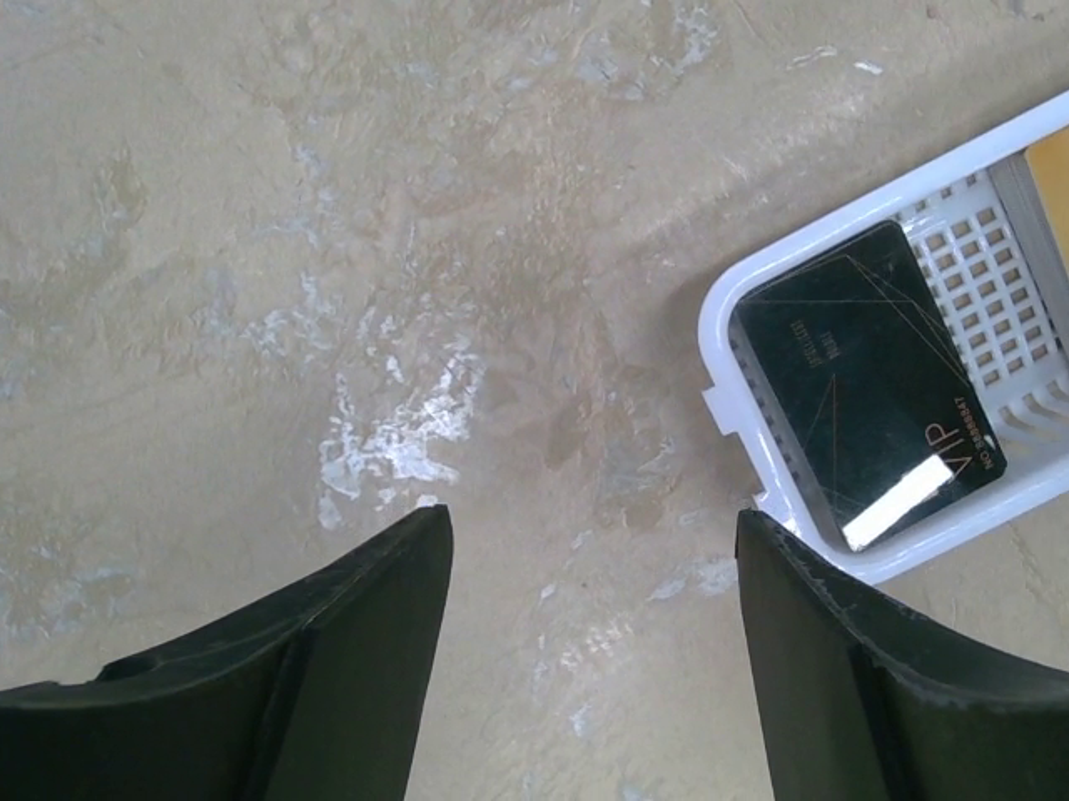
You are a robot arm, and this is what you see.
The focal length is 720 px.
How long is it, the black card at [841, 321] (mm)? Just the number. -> 85
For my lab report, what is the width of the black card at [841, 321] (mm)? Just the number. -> 58
